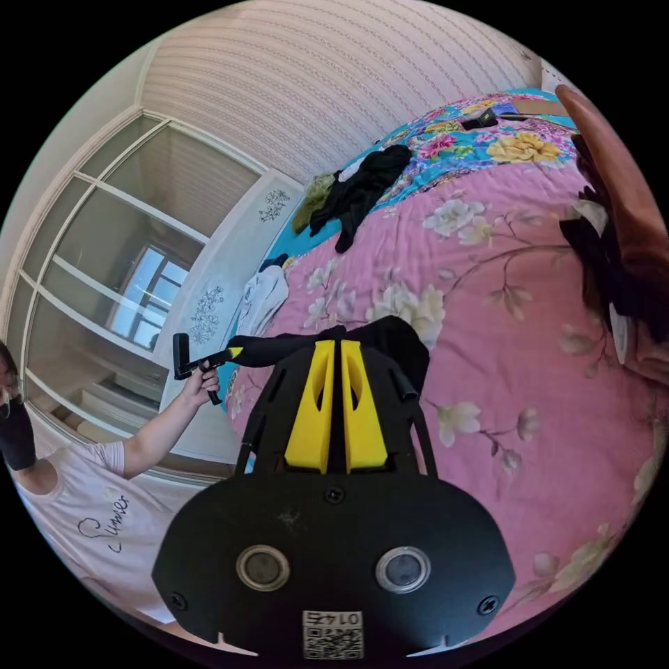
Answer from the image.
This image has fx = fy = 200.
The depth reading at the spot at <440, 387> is 7.6in.
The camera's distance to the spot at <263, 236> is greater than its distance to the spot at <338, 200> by 22.9in.
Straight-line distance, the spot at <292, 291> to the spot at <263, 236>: 33.5in.
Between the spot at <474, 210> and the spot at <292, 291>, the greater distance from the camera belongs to the spot at <292, 291>.
